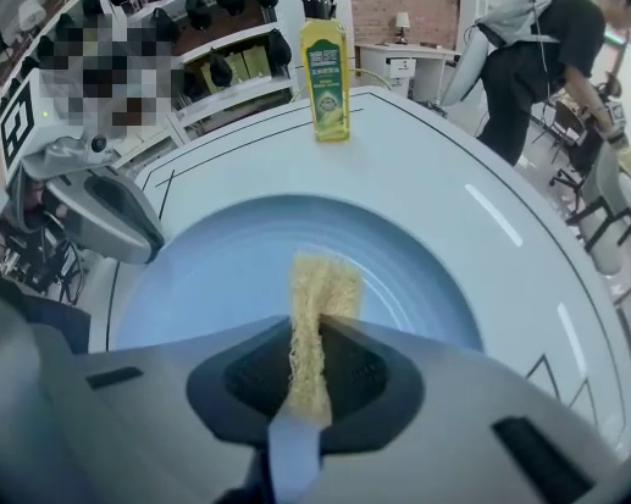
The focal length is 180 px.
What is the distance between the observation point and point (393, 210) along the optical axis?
0.538ft

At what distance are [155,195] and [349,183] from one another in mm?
309

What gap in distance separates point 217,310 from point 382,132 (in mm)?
295

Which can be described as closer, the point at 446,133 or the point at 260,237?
the point at 260,237

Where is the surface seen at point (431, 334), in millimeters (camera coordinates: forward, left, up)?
(105, -74, -55)

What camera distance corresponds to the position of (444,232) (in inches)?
5.76

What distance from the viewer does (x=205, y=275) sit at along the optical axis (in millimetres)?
146

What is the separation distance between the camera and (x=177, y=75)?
28.85 inches

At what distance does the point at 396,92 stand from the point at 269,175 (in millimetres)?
2081

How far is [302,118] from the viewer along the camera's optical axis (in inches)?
10.71

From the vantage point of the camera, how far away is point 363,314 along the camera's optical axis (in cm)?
12.2

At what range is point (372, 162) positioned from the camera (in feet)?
0.644

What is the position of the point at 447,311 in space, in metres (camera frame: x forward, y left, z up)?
(0.101, -0.082, -0.039)

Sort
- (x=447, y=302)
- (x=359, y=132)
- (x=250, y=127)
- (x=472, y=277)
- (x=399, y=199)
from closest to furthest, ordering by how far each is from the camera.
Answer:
1. (x=447, y=302)
2. (x=472, y=277)
3. (x=399, y=199)
4. (x=359, y=132)
5. (x=250, y=127)

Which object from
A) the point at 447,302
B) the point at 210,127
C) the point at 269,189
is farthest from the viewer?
the point at 210,127

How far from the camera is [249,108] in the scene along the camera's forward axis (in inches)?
55.82

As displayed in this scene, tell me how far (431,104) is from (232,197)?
247.5 centimetres

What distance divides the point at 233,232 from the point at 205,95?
5.508 feet

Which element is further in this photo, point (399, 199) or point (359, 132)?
point (359, 132)

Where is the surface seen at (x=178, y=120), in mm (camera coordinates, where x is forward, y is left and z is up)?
(984, 1064, 984)

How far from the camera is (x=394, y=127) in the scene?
226 millimetres

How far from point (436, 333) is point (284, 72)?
5.463 feet

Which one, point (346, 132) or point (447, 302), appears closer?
point (447, 302)
